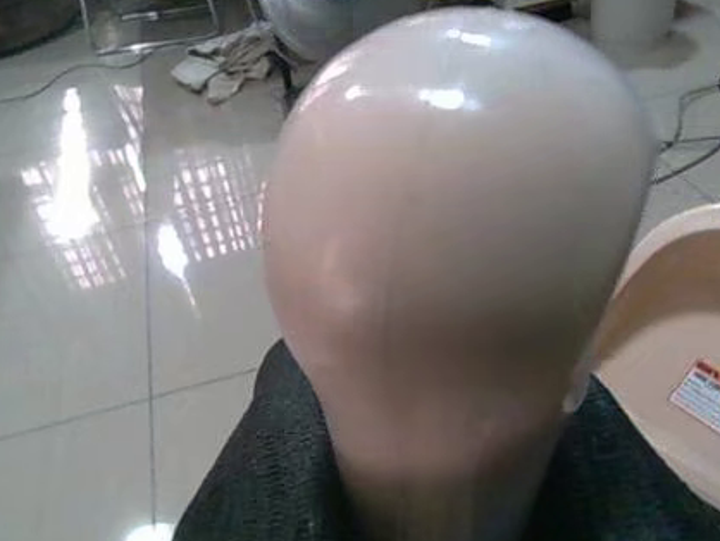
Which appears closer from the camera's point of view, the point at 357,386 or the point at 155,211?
the point at 357,386

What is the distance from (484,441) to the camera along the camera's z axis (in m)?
0.056

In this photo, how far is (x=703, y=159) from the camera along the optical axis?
1.265 meters

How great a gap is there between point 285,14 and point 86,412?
3.016ft

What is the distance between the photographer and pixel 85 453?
0.945m

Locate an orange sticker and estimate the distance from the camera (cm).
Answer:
(715, 402), 52.9 cm

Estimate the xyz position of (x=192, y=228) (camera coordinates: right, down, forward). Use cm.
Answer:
(-31.7, -7.8, 132.8)

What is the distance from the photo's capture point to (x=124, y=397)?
1015 millimetres

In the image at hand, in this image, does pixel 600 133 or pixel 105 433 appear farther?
pixel 105 433

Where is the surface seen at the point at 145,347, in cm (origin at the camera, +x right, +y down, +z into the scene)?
(-33.6, 12.1, 109.1)

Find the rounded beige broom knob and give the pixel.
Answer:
(455, 236)

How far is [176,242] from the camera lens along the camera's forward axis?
1.300 metres

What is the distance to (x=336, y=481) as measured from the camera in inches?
2.46

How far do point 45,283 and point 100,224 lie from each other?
0.175m

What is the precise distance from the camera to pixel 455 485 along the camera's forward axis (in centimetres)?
5.8

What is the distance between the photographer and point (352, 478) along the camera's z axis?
0.204 feet

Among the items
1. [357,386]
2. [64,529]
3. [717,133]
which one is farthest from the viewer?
[717,133]

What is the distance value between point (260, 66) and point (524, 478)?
1.834m
